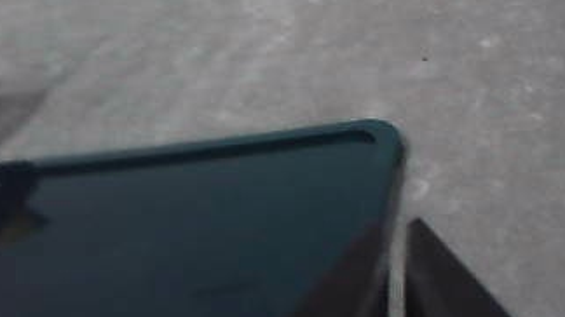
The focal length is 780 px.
Determine how far the end effector tips are from the dark tray at (x=119, y=279). Use meters.
Answer: ~0.270 meters.
